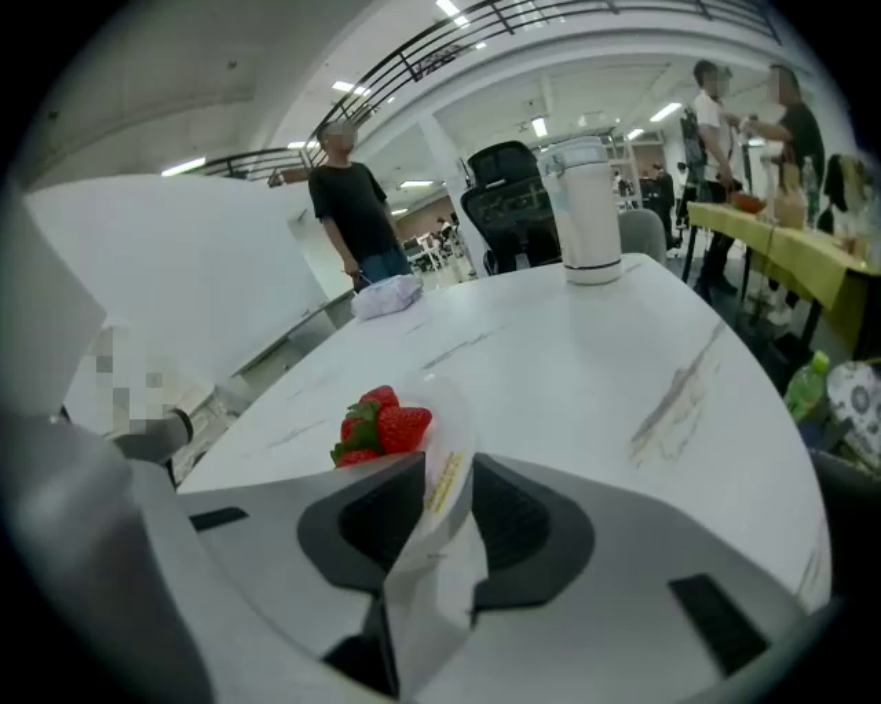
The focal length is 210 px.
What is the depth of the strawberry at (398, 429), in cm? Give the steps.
Physical size ≈ 3.2 cm
Endpoints: (377, 429), (424, 429)
Apparent size = 424 - 377 = 47 px
Depth = focal length * physical size / apparent size = 210 * 3.2 / 47 = 14.3 cm
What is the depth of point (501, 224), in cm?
91.5
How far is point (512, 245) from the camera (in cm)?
97.8
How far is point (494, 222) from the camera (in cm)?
92.2
